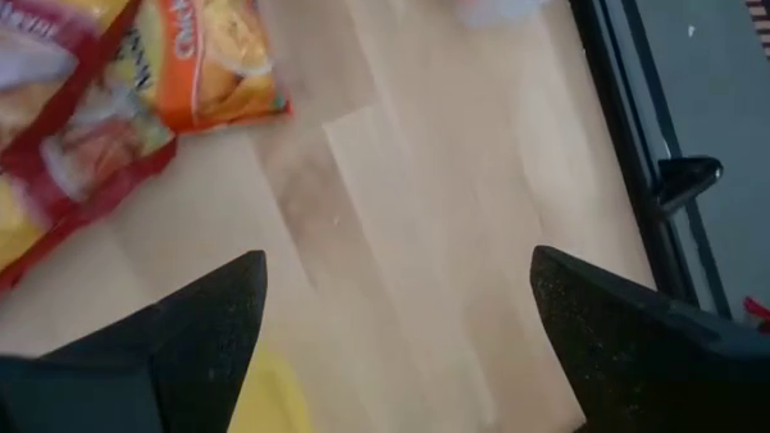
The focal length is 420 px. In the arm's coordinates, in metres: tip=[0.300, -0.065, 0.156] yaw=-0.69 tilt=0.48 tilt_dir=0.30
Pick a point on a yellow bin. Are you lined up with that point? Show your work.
Yellow bin: at (270, 409)
Where the gripper would land: (300, 237)
Error right in the picture: about -0.018 m
Error up in the picture: about -0.111 m
Picture right, in the arm's axes = (cos(yaw), sin(yaw)) = (cos(-0.69), sin(-0.69)) = (0.771, -0.637)
Picture up, in the arm's axes = (-sin(yaw), cos(yaw)) = (0.637, 0.771)
Move = error right * picture right + error up * picture up = -0.018 * (0.771, -0.637) + (-0.111) * (0.637, 0.771) = (-0.085, -0.074) m
New position = tip + move = (0.300, -0.065) + (-0.085, -0.074) = (0.215, -0.139) m
Distance to move = sqrt((-0.085)^2 + (-0.074)^2) = 0.113 m
Lined up (within 0.02 m)? 0.113 >= 0.02, so no
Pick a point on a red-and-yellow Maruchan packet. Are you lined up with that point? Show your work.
Red-and-yellow Maruchan packet: at (194, 60)
Where the gripper would land: (300, 237)
Error right in the picture: about -0.065 m
Error up in the picture: about 0.096 m
Picture right, in the arm's axes = (cos(yaw), sin(yaw)) = (cos(-0.69), sin(-0.69)) = (0.771, -0.637)
Picture up, in the arm's axes = (-sin(yaw), cos(yaw)) = (0.637, 0.771)
Move = error right * picture right + error up * picture up = -0.065 * (0.771, -0.637) + 0.096 * (0.637, 0.771) = (0.011, 0.115) m
New position = tip + move = (0.300, -0.065) + (0.011, 0.115) = (0.311, 0.050) m
Distance to move = sqrt(0.011^2 + 0.115^2) = 0.116 m
Lined up (within 0.02 m)? 0.116 >= 0.02, so no
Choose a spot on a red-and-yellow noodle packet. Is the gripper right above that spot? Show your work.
Red-and-yellow noodle packet: at (22, 203)
Where the gripper would land: (300, 237)
Error right in the picture: about -0.139 m
Error up in the picture: about 0.019 m
Picture right, in the arm's axes = (cos(yaw), sin(yaw)) = (cos(-0.69), sin(-0.69)) = (0.771, -0.637)
Picture up, in the arm's axes = (-sin(yaw), cos(yaw)) = (0.637, 0.771)
Move = error right * picture right + error up * picture up = -0.139 * (0.771, -0.637) + 0.019 * (0.637, 0.771) = (-0.095, 0.103) m
New position = tip + move = (0.300, -0.065) + (-0.095, 0.103) = (0.205, 0.038) m
Distance to move = sqrt((-0.095)^2 + 0.103^2) = 0.140 m
Lined up (within 0.02 m)? 0.140 >= 0.02, so no
